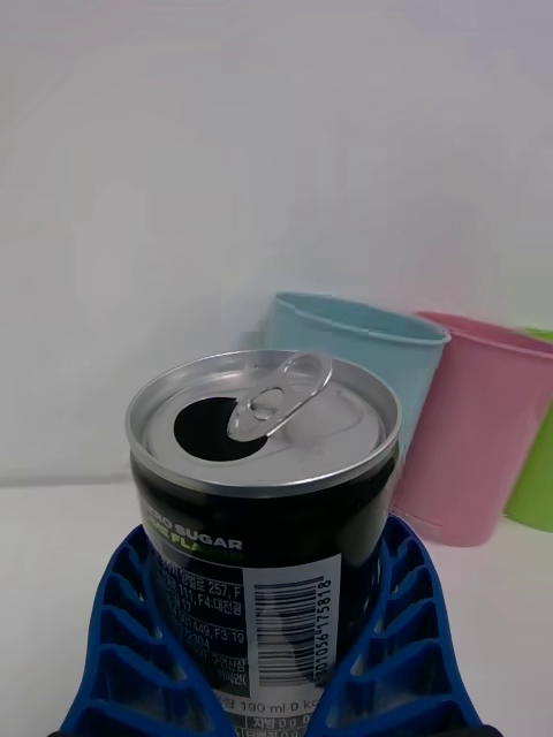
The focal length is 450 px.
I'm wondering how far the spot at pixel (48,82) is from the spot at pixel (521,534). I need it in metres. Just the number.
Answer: 0.663
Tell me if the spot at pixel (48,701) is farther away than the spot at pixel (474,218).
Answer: No.
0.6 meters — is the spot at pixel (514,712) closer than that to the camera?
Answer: Yes.
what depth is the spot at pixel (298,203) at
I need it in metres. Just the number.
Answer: 0.444
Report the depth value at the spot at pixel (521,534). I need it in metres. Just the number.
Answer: 0.542
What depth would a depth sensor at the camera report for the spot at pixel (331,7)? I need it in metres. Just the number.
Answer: 0.395
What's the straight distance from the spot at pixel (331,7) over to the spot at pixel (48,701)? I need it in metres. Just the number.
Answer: 0.564
